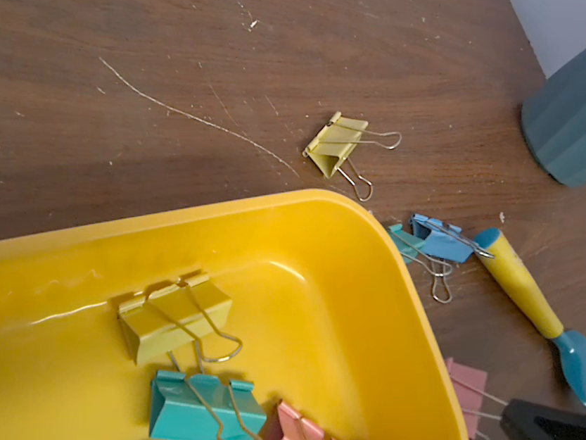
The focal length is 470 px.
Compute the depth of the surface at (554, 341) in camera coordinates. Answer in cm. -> ~42.1 cm
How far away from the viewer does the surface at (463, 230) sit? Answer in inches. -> ~16.3 in
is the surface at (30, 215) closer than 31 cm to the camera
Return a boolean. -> True
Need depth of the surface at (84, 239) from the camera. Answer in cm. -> ~16.8 cm
